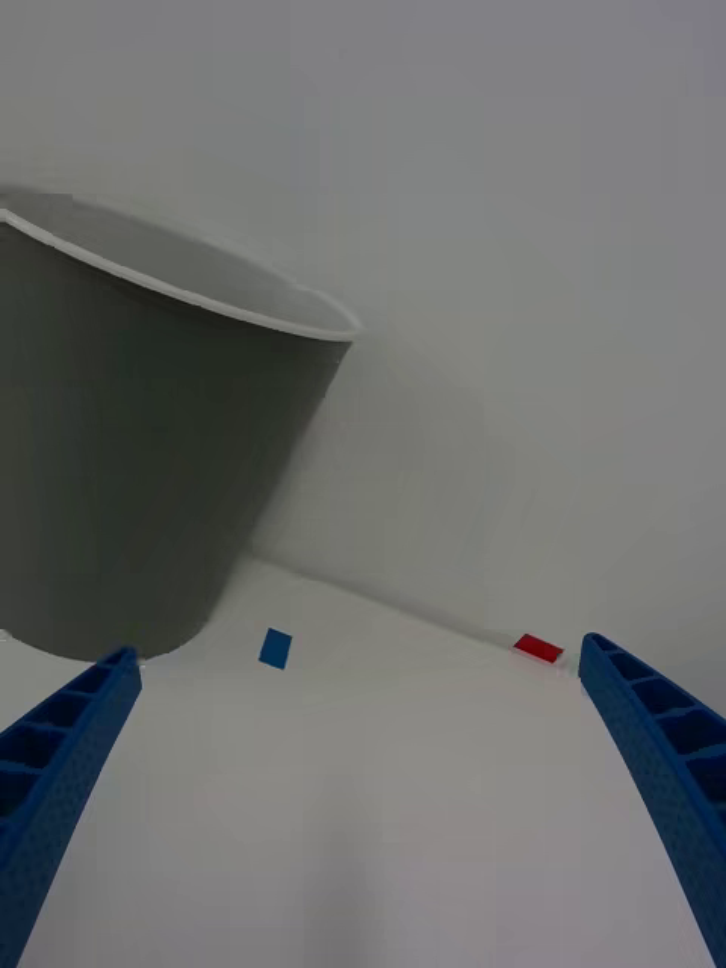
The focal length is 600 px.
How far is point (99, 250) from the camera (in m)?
0.388
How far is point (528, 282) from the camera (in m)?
0.426
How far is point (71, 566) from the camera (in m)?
0.318
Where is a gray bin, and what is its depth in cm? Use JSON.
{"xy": [135, 469], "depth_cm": 29.3}
